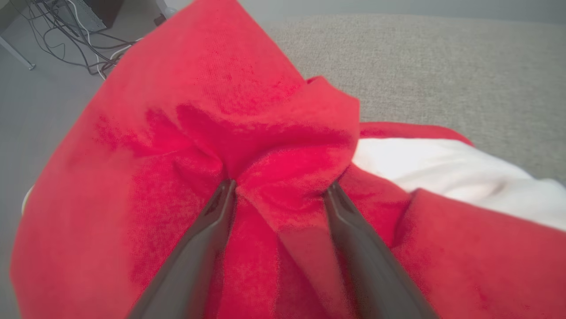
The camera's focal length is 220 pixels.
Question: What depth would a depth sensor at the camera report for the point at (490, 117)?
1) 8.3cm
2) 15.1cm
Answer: 2

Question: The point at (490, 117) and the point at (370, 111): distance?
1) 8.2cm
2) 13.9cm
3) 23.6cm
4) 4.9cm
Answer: 1

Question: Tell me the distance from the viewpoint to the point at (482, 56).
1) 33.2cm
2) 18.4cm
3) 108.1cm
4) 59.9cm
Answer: 2

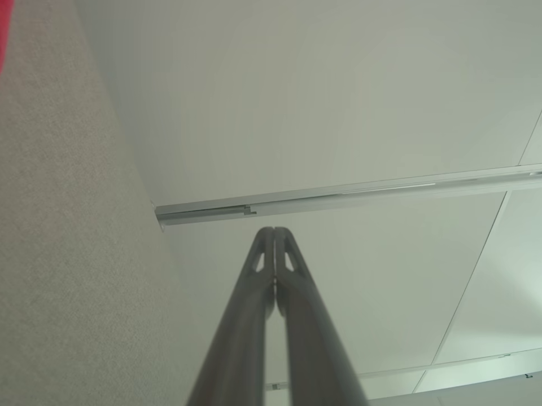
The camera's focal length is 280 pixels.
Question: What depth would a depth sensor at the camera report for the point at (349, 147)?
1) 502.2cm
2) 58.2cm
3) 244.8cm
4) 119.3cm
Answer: 2

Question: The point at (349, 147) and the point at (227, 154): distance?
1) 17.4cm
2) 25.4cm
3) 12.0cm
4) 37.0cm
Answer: 2

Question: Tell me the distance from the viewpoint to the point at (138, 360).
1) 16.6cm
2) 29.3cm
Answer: 2

